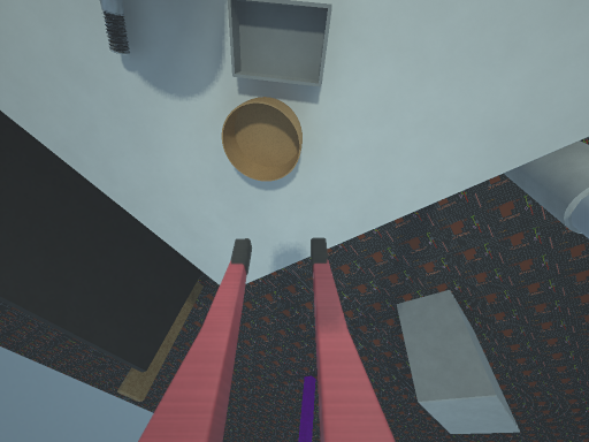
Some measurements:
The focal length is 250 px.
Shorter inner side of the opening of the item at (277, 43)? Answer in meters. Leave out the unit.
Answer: 0.060
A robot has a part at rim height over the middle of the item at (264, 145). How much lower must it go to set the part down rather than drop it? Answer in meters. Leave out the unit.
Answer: 0.036
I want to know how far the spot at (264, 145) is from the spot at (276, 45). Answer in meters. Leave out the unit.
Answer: 0.111
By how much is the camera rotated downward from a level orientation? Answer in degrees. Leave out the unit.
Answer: 52
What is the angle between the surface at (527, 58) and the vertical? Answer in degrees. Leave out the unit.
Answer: 90
